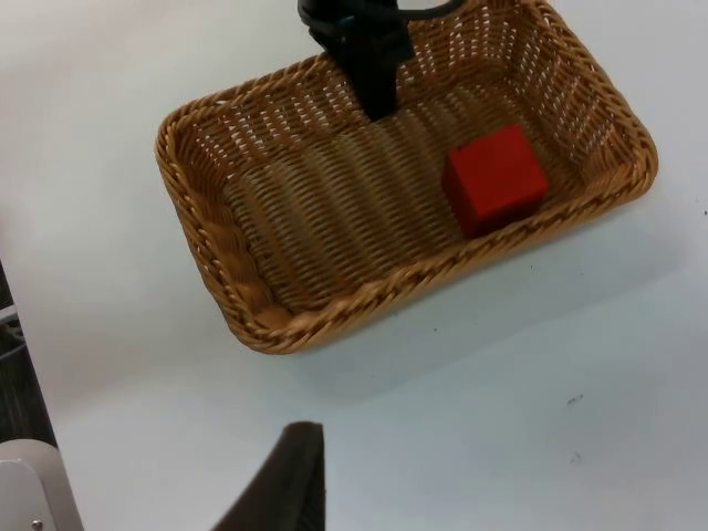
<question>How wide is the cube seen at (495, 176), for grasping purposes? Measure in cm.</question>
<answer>It's about 6.4 cm across.</answer>
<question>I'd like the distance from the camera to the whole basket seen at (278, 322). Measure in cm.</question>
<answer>Depth: 42.7 cm.</answer>
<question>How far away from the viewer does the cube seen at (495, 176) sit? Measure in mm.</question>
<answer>431 mm from the camera.</answer>
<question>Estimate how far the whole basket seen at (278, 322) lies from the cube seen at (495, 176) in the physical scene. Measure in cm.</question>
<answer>Close to 16.7 cm.</answer>
